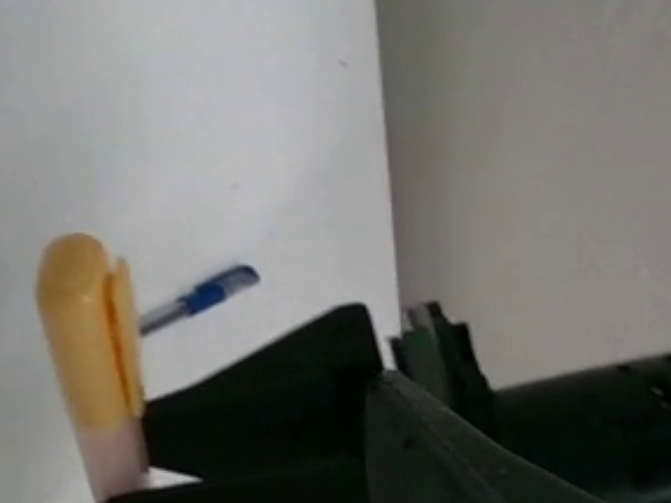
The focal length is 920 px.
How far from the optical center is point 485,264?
75.1cm

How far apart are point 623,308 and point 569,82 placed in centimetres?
19.4

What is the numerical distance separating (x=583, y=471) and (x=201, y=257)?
0.278 meters

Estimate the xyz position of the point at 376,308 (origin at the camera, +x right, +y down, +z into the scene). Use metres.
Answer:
(0.029, 0.044, 0.710)

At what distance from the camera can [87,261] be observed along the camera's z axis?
0.590 ft

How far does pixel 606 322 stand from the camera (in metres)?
0.738

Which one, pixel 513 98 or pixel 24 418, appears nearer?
pixel 24 418

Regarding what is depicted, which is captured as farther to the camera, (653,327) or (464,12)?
(653,327)

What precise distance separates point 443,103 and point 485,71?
4.2 cm

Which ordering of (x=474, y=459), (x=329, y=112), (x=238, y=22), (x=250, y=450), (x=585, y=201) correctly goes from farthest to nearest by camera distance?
(x=585, y=201)
(x=329, y=112)
(x=238, y=22)
(x=250, y=450)
(x=474, y=459)

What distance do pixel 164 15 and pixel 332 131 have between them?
192 millimetres

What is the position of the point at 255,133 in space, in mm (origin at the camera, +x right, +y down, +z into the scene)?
(-44, -63, 491)

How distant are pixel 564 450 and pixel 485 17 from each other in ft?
1.427

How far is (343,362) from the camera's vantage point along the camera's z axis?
243 mm

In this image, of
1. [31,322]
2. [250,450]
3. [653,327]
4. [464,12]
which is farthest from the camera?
[653,327]

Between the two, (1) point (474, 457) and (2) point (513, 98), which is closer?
(1) point (474, 457)

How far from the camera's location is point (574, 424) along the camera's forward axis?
235mm

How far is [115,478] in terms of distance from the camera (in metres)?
0.216

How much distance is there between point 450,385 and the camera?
0.233 meters

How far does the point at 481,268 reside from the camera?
0.756 metres

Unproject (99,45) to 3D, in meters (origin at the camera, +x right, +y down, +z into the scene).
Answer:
(-0.097, -0.084, 0.366)

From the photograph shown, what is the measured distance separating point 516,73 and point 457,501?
0.565m

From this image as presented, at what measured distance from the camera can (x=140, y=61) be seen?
0.392 meters
